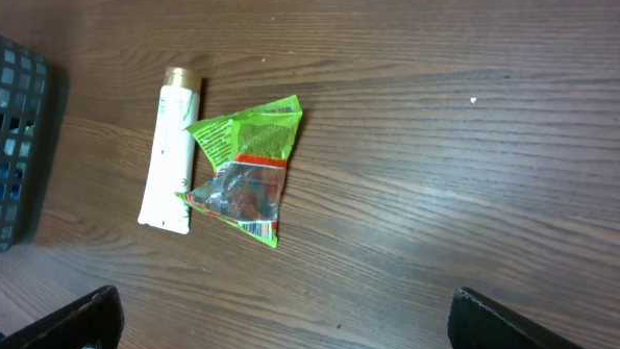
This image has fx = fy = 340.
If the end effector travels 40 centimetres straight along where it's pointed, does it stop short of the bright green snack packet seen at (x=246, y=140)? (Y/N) N
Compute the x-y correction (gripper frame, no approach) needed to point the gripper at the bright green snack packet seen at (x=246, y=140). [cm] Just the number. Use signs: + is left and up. [+4.2, -4.1]
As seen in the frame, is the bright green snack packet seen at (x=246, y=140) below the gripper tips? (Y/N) N
